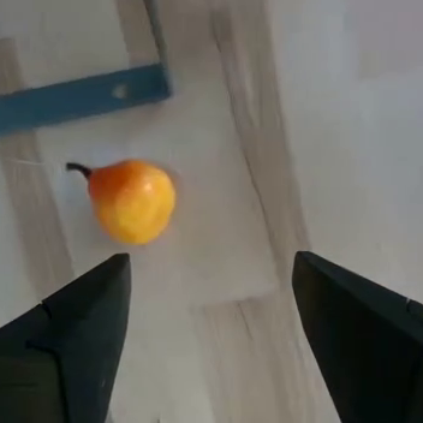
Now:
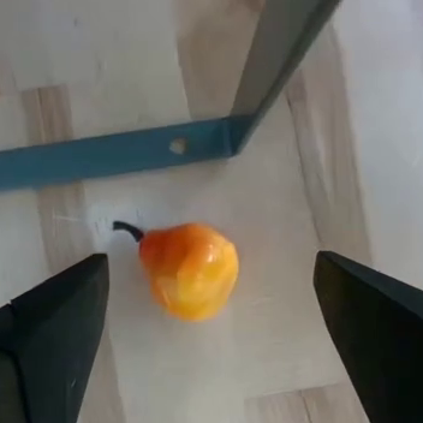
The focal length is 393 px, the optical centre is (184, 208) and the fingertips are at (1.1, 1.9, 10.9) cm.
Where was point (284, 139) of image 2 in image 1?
[214, 77]
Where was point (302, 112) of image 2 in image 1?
[229, 50]
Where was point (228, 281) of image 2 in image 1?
[168, 209]
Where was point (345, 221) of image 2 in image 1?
[271, 151]
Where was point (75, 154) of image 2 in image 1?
[28, 104]
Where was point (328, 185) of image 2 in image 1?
[255, 119]
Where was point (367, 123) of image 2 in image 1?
[288, 59]
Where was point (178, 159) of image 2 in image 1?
[121, 103]
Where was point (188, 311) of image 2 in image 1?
[132, 235]
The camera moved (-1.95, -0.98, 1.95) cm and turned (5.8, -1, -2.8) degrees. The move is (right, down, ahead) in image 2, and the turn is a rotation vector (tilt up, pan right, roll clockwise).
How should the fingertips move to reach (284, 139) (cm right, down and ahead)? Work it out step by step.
Match in image 1: (214, 77)
Lens distortion: small
Without the rotation = (214, 77) rotated by (-5.8, 1, 2.8) degrees = (225, 121)
Shift in x = 225 - 284 = -59 px
Pixels from centre = 225 - 184 = 41 px
Depth = (focal length * move right - pixels from centre * move ahead) / shift = (393 * (-1.95) - 41 * 1.95) / (-59) = (-766.35 - 79.95) / (-59) = -846.3 / (-59) = 14.3 cm
Right of the camera = (x - centre x) * depth / focal length = (284 - 184) * 14.3 / 393 = 3.6 cm
Down from the camera = (y - centre y) * depth / focal length = (139 - 208) * 14.3 / 393 = -2.5 cm
Offset = (right, down, depth) - fingertips = (3.6, -2.5, 14.3) - (1.1, 1.9, 10.9) = (2.5, -4.4, 3.4) cm
Would the fingertips close on that exact spot? no
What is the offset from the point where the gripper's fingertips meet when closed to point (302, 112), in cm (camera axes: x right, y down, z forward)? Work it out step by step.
Match in image 1: (229, 50)
Lens distortion: small
Without the rotation = (229, 50) rotated by (-5.8, 1, 2.8) degrees = (241, 97)
Shift in x = 241 - 302 = -61 px
Pixels from centre = 241 - 184 = 57 px
Depth = (focal length * move right - pixels from centre * move ahead) / shift = (393 * (-1.95) - 57 * 1.95) / (-61) = (-766.35 - 111.15) / (-61) = -877.5 / (-61) = 14.4 cm
Right of the camera = (x - centre x) * depth / focal length = (302 - 184) * 14.4 / 393 = 4.3 cm
Down from the camera = (y - centre y) * depth / focal length = (112 - 208) * 14.4 / 393 = -3.5 cm
Offset = (right, down, depth) - fingertips = (4.3, -3.5, 14.4) - (1.1, 1.9, 10.9) = (3.2, -5.4, 3.5) cm
Would the fingertips close on that exact spot? no
